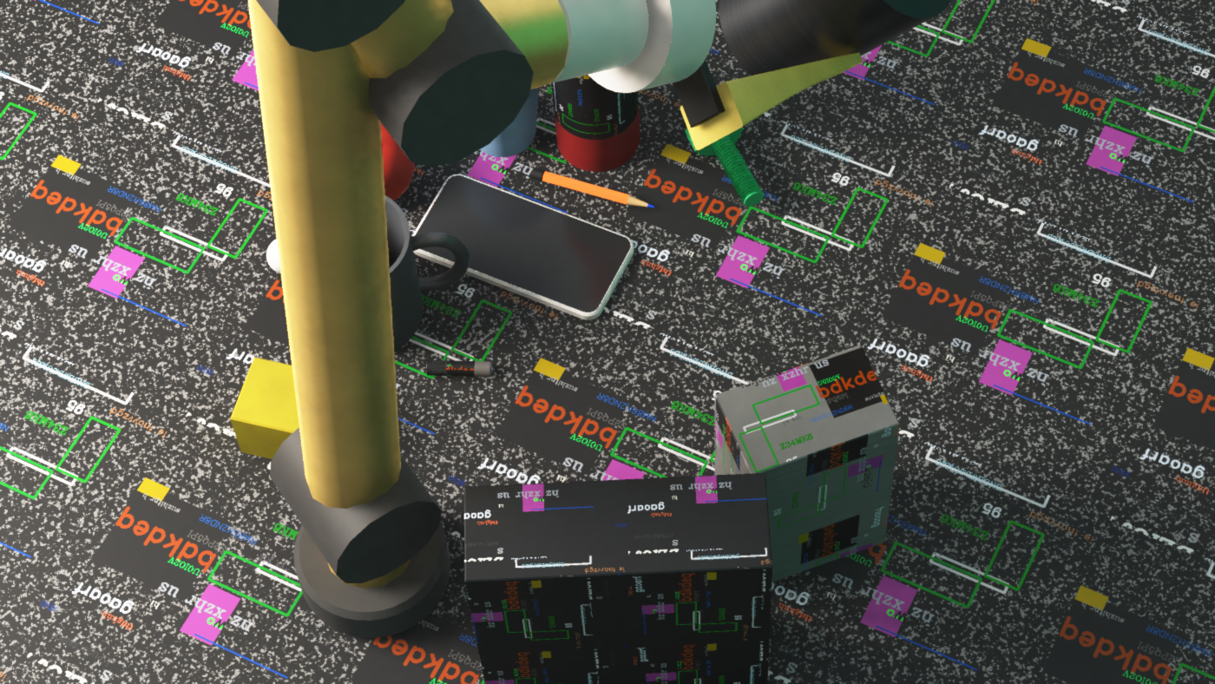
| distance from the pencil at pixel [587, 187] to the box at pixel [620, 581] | 0.43 metres |
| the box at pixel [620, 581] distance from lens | 1.47 metres |
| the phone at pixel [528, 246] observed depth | 1.81 metres |
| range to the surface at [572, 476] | 1.72 metres |
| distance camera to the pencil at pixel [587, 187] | 1.83 metres |
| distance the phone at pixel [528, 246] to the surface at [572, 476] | 0.18 metres |
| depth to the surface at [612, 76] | 1.36 metres |
